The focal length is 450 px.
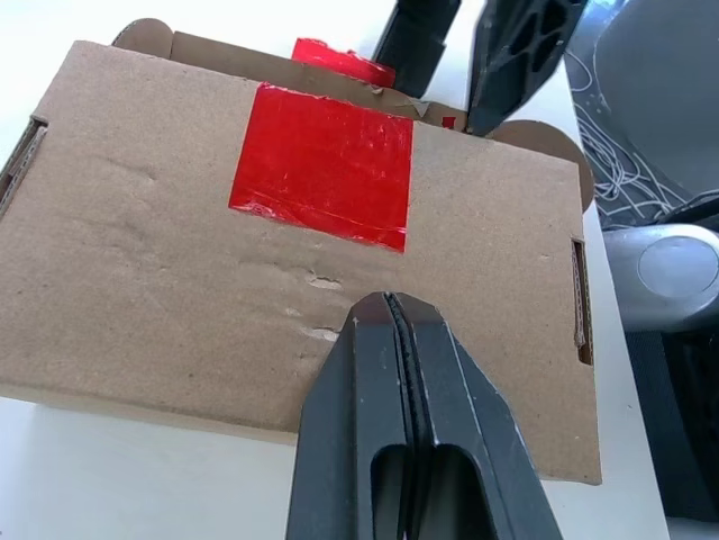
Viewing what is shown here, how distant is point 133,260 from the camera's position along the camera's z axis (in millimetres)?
98

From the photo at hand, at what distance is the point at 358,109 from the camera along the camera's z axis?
124mm

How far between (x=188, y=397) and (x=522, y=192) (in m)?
0.098

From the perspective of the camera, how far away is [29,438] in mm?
114

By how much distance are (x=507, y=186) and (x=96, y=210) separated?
4.11 inches

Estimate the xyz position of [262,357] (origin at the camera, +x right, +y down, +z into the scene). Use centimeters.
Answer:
(-2.0, 1.8, 9.3)

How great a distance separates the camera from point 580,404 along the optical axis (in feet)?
0.334

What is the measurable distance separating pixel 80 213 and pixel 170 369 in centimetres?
4.4

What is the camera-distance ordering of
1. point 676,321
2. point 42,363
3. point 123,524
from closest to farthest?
point 42,363, point 123,524, point 676,321

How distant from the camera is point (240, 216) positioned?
0.108m

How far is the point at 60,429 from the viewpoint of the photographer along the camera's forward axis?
0.376 feet

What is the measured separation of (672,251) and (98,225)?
1.349 feet

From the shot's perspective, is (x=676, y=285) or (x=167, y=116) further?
(x=676, y=285)

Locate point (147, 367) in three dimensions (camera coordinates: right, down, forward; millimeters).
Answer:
(-43, 20, 89)

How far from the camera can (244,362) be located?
9.2 cm

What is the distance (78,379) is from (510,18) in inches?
5.25

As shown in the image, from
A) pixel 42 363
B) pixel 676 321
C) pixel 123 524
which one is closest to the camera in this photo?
pixel 42 363

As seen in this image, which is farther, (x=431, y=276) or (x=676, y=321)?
(x=676, y=321)

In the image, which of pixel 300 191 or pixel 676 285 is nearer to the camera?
pixel 300 191

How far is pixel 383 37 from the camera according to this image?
0.180 meters

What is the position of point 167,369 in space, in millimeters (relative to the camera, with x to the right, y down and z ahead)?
(-38, 20, 89)

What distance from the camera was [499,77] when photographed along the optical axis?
0.118 meters
